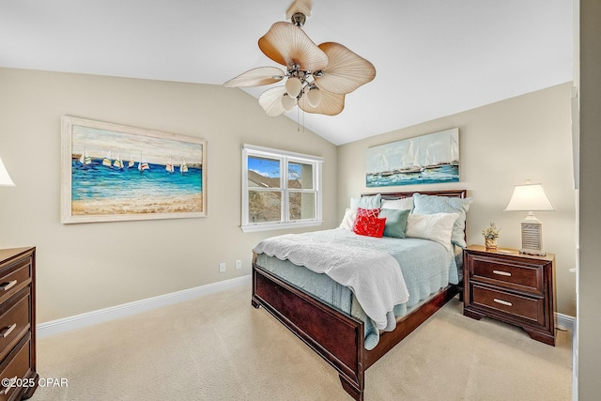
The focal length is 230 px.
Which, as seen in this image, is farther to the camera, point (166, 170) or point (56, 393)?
point (166, 170)

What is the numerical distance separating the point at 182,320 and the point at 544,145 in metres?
4.00

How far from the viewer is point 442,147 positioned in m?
3.01

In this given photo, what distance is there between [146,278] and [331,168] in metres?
3.26

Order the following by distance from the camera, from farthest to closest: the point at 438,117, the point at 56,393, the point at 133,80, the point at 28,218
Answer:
the point at 438,117
the point at 133,80
the point at 28,218
the point at 56,393

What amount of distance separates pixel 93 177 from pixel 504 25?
12.0 ft

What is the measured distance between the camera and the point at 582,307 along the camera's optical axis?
2.59 feet

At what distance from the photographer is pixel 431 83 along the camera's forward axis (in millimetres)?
2465

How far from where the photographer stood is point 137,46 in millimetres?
1870

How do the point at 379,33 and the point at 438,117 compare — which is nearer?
the point at 379,33

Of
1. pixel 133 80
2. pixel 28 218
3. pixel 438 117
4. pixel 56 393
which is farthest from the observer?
pixel 438 117

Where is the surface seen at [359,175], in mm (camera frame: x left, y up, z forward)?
(-1032, 446, 4090)

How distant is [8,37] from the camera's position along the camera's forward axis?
5.14ft

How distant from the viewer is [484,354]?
179cm

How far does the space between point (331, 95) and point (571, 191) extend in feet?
7.91

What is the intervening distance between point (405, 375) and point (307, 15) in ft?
8.62

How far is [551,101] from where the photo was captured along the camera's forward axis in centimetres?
228

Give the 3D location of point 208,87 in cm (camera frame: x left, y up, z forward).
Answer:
(115, 142, 293)

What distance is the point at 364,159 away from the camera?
3.98 m

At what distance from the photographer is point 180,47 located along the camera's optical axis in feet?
6.49

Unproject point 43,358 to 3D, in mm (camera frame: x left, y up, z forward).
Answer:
(1942, -1193, 1759)

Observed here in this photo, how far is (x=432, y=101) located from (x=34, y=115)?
3.97m
